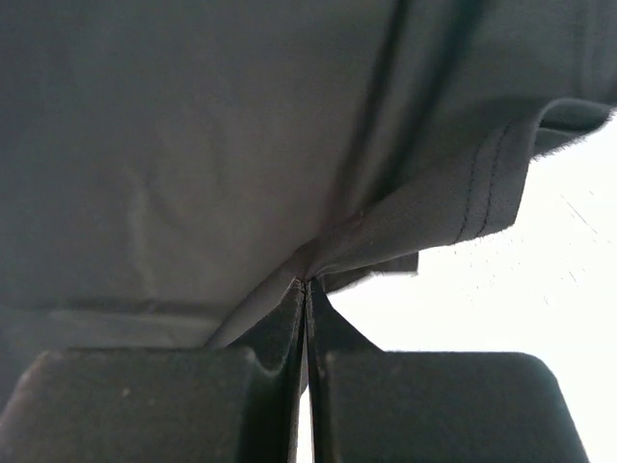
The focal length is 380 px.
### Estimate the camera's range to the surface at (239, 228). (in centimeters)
about 21.7 cm

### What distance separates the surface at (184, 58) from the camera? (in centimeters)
about 17.8 cm

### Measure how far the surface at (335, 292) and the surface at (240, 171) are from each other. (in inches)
about 3.5 in

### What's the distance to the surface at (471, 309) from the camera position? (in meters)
about 0.211 m

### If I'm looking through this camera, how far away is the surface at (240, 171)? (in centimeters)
about 20.0 cm

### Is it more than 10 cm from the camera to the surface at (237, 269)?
yep

